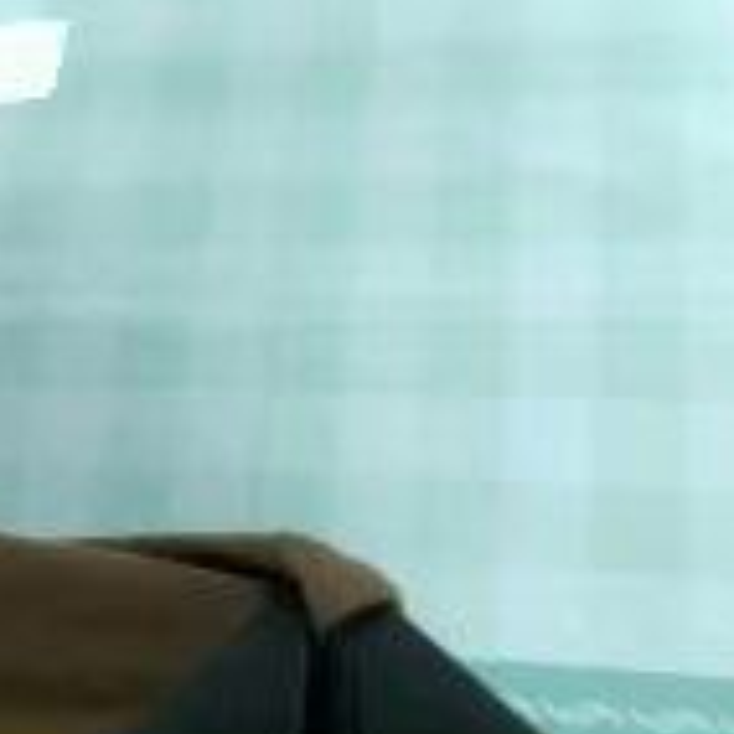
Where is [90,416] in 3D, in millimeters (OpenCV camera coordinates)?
(-138, 24, 584)

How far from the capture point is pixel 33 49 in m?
0.667

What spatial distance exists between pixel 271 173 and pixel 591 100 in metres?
0.165

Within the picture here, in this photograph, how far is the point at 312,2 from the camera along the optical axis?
64.3 centimetres

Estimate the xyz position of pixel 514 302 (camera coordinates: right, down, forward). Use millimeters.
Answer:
(70, -31, 565)

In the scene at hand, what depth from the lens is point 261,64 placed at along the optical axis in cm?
63.6

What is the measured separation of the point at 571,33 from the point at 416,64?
0.260 feet

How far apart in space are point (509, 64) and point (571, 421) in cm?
19.2

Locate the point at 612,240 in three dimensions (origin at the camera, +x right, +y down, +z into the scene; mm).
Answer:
(116, -60, 567)

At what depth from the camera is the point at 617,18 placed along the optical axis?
604 mm

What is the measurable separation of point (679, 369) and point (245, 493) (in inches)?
8.14

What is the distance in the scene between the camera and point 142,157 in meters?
0.631

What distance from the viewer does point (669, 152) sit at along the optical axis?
1.887ft

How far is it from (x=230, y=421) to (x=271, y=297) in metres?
0.067

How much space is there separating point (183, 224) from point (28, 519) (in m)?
0.170

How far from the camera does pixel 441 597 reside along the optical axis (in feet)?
1.706

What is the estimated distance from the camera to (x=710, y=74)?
1.919ft

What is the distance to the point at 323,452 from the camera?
21.88 inches
